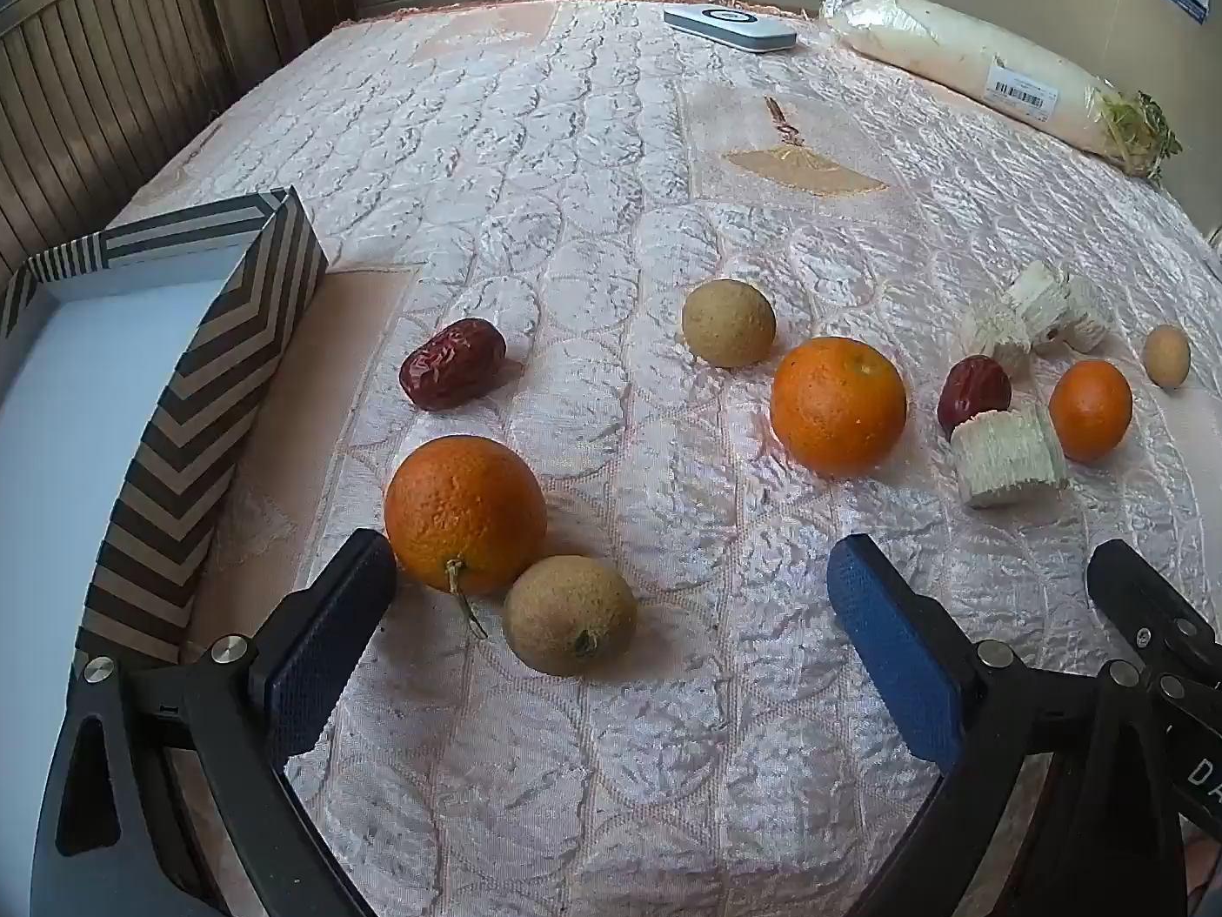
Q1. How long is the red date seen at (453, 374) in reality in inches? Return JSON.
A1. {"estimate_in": 1.1}

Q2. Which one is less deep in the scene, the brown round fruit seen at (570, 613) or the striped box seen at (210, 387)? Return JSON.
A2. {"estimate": "brown round fruit"}

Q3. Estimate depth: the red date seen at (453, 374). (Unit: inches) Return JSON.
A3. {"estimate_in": 5.1}

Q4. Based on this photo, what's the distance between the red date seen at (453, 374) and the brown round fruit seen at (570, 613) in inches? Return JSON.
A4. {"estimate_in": 2.7}

